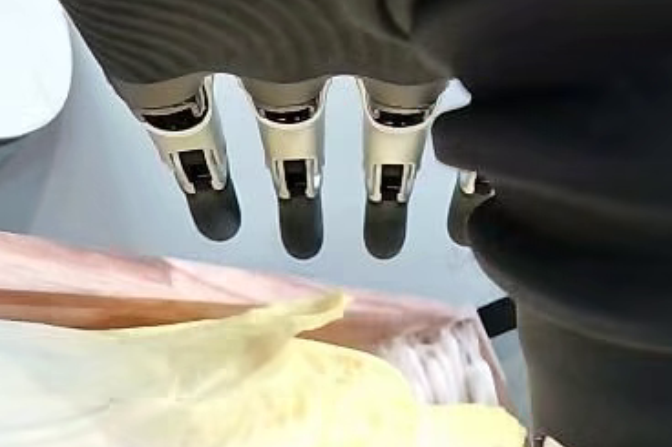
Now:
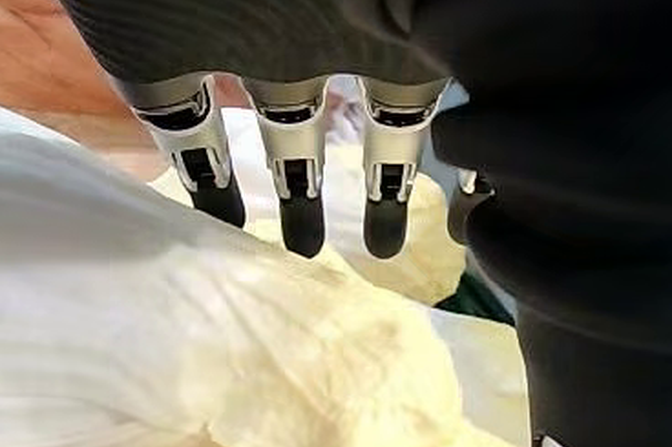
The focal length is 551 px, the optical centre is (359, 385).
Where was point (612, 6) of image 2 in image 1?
on the gripper
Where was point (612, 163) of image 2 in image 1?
on the gripper
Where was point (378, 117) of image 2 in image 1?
on the gripper
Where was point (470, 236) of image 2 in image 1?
on the gripper
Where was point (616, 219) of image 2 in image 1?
on the gripper
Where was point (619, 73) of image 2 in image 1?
on the gripper
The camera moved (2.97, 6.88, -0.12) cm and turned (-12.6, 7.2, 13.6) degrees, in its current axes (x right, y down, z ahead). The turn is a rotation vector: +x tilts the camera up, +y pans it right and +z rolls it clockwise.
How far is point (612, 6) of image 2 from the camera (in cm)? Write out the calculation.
Match in image 1: it moves with the camera, so can't triangulate
Depth ≈ 4.2 cm
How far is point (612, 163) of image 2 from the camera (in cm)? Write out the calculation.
Match in image 1: it moves with the camera, so can't triangulate
Depth ≈ 4.8 cm
